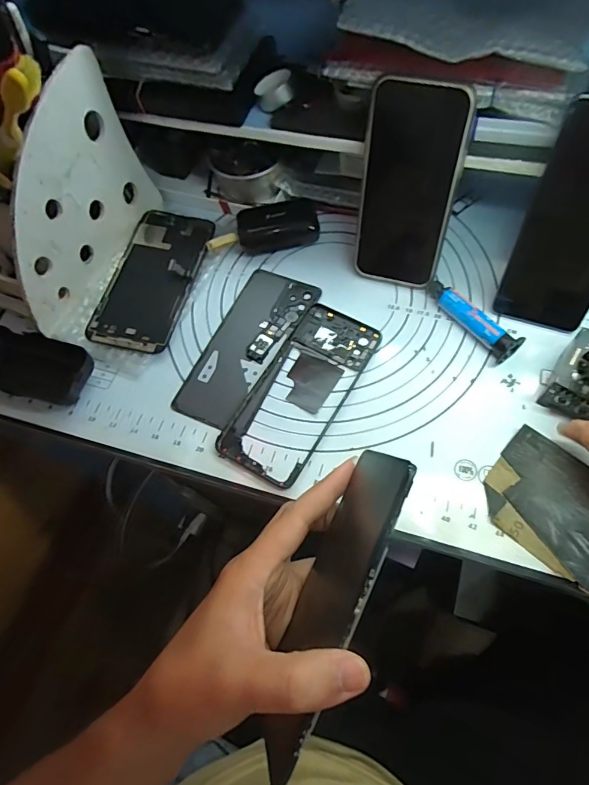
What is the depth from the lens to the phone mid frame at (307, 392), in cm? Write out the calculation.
Opposite edges: (353, 318), (249, 473)
Actual span parallel to the image plane: about 15.6 cm
Span in pixels = sqrt((353 - 249)^2 + (473 - 318)^2) = 187 px
Focal length: about 430 px
Distance = focal length * actual span / span in pixels = 430 * 15.6 / 187 = 35.9 cm
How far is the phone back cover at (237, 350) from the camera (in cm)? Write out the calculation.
Opposite edges: (289, 278), (198, 421)
Actual span parallel to the image plane: about 15.0 cm
Span in pixels = sqrt((289 - 198)^2 + (421 - 278)^2) = 169 px
Distance = focal length * actual span / span in pixels = 430 * 15.0 / 169 = 38.2 cm
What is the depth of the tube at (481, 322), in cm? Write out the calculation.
Opposite edges: (426, 290), (515, 352)
Actual span parallel to the image plane: about 9.3 cm
Span in pixels = sqrt((515 - 426)^2 + (352 - 290)^2) = 108 px
Distance = focal length * actual span / span in pixels = 430 * 9.3 / 108 = 37.0 cm
